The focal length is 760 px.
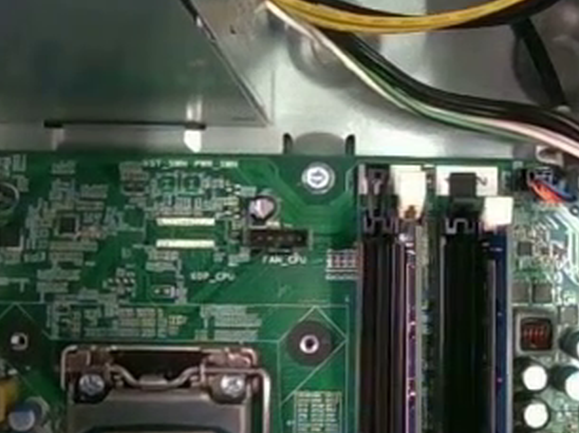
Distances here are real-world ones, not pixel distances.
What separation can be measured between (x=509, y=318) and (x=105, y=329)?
10.4cm

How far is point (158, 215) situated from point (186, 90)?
5.1cm

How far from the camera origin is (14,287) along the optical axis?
8.08 inches

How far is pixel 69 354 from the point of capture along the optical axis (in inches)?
7.96

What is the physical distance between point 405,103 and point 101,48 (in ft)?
0.295

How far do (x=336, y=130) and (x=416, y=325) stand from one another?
59 mm

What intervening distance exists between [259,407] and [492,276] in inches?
2.74

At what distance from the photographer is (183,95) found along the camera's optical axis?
167mm

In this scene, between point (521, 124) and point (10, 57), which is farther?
point (521, 124)

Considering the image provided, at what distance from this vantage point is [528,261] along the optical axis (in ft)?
0.643

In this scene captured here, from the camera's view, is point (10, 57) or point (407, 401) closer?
point (10, 57)

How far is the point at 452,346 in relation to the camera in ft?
0.608

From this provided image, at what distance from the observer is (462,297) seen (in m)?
0.182

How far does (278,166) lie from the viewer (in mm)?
202

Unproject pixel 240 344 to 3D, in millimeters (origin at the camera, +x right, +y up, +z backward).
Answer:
(-12, -33, -200)

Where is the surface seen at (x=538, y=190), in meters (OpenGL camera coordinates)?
(0.065, 0.007, -0.191)

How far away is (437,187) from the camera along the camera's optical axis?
19.5 cm

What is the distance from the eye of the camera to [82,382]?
201mm

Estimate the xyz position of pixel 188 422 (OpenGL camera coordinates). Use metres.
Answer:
(-0.025, -0.052, -0.196)

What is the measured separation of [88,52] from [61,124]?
8.6 centimetres

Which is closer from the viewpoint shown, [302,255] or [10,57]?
[10,57]
